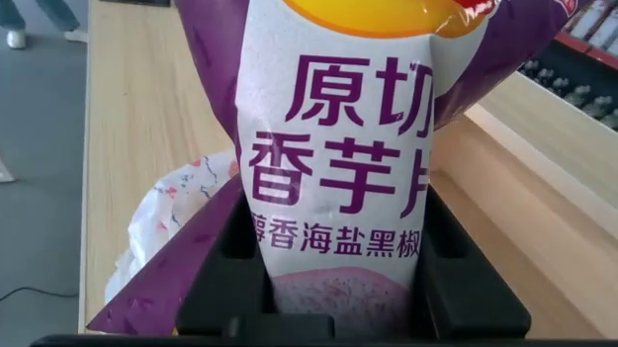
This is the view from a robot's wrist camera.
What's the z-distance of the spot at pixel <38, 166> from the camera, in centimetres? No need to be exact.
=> about 140 centimetres
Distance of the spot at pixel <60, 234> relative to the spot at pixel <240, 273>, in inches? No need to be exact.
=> about 59 inches
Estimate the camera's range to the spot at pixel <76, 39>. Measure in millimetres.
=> about 2141 millimetres
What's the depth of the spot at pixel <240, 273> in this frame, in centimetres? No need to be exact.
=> about 8 centimetres
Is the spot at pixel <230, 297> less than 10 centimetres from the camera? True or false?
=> true
